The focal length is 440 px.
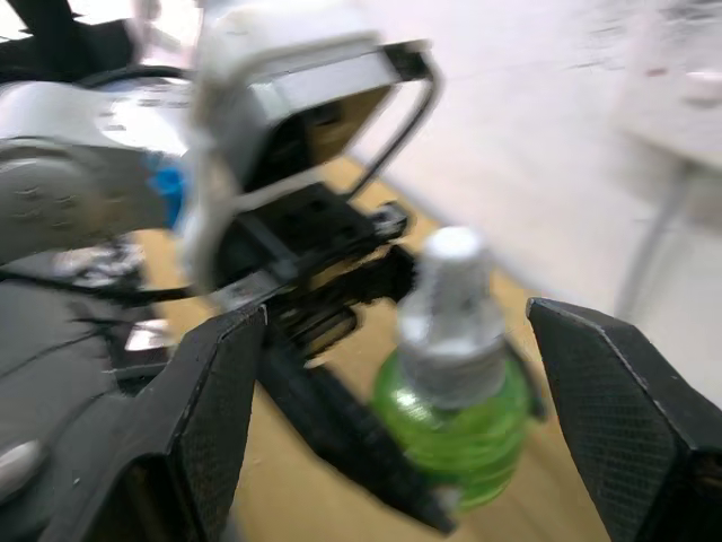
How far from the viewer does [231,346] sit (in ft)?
0.266

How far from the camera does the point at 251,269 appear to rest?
0.486 ft

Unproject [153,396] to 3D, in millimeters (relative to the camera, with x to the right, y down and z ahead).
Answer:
(-31, 19, 66)

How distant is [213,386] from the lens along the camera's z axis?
70 mm

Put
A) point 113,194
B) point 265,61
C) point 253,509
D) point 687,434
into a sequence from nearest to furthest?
point 687,434
point 265,61
point 113,194
point 253,509

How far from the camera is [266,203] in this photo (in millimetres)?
155

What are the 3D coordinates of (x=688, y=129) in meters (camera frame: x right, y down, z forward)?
(0.167, -0.072, 0.220)

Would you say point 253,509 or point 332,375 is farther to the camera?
point 253,509

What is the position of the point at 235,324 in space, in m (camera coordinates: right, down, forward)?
(-0.025, 0.011, 0.086)

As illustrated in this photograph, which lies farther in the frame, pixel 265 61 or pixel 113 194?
pixel 113 194

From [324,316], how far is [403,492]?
0.071m

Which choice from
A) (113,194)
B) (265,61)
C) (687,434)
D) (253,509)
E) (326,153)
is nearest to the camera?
(687,434)

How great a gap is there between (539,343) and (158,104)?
0.189 meters

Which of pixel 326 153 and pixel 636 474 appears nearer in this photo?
pixel 636 474

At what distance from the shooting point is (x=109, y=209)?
0.197 meters

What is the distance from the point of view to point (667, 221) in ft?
0.993

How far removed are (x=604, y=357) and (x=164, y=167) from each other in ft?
0.581

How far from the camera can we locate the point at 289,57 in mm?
107

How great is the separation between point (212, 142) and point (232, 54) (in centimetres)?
3.1

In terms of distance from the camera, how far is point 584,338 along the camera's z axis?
8.0 centimetres

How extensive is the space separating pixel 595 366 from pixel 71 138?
0.198 meters

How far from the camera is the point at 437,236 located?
0.391 feet

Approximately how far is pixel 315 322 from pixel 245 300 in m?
0.031
